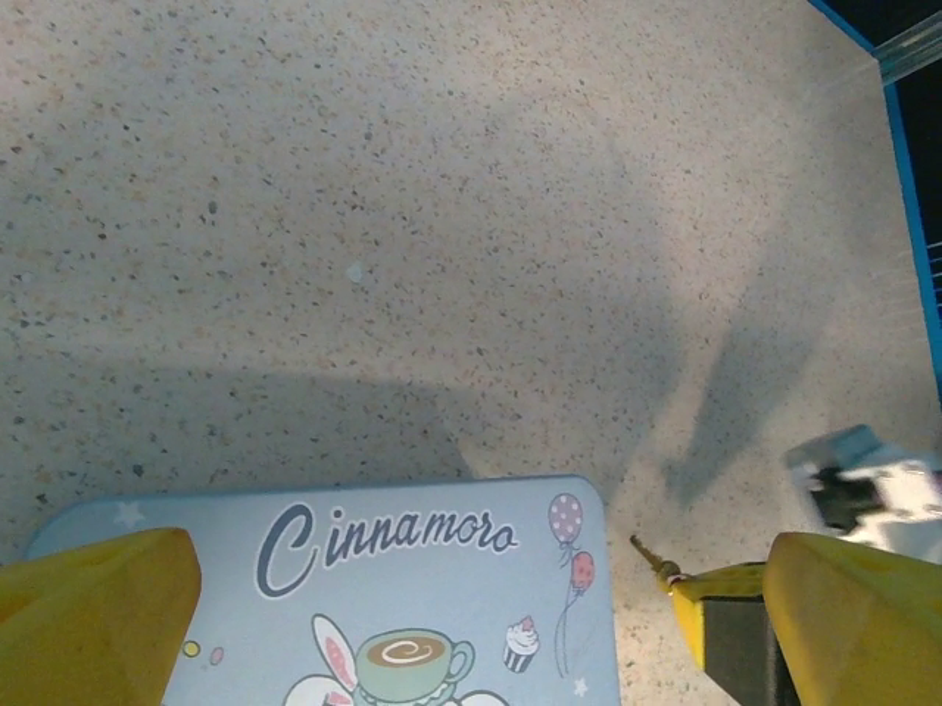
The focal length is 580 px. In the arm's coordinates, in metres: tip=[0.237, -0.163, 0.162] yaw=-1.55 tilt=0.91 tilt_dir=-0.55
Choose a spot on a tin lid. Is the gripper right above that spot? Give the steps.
Tin lid: pixel (368, 587)
Going straight down, the gripper lands at: (318, 536)
Offset right in the image ≈ 0.015 m
Offset up in the image ≈ -0.013 m
Image right, in the arm's axes = (cos(yaw), sin(yaw)) = (cos(-1.55), sin(-1.55)) = (0.021, -1.000)
Image up, in the arm's axes = (-sin(yaw), cos(yaw)) = (1.000, 0.021)
Move = offset right × image right + offset up × image up = 0.015 × (0.021, -1.000) + (-0.013) × (1.000, 0.021) = (-0.013, -0.015) m
Goal = tip + move = (0.237, -0.163) + (-0.013, -0.015) = (0.224, -0.178) m
Distance to move = √((-0.013)² + (-0.015)²) = 0.01985 m
Lined up (within 0.02 m)? 0.01985 < 0.02, so yes
